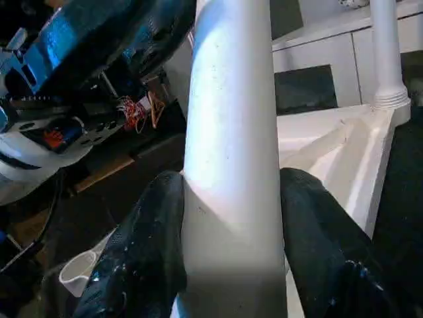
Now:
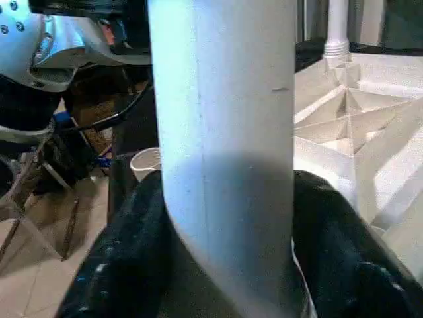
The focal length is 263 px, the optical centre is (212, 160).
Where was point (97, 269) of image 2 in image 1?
on the gripper
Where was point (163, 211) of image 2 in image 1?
on the gripper
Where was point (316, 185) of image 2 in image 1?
on the gripper
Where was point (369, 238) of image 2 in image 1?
on the gripper
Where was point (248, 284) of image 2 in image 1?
out of view
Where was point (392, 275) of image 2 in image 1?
on the gripper
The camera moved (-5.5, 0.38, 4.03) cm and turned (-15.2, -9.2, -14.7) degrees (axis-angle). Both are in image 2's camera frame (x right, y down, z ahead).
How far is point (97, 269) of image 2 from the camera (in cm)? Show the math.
In image 1: it moves with the camera, so can't triangulate
Depth ≈ 5.6 cm
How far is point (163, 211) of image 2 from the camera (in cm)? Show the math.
In image 1: it moves with the camera, so can't triangulate
Depth ≈ 7.9 cm
